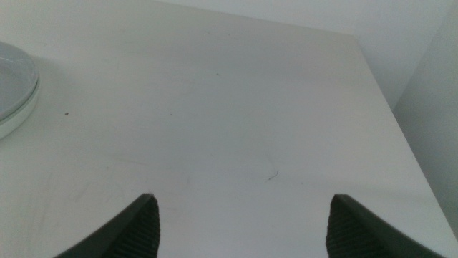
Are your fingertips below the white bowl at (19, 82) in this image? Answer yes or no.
Yes
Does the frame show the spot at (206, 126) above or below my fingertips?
Above
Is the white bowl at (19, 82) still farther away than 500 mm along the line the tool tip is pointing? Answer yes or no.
No
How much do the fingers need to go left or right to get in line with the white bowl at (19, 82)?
Left: 9.3 in
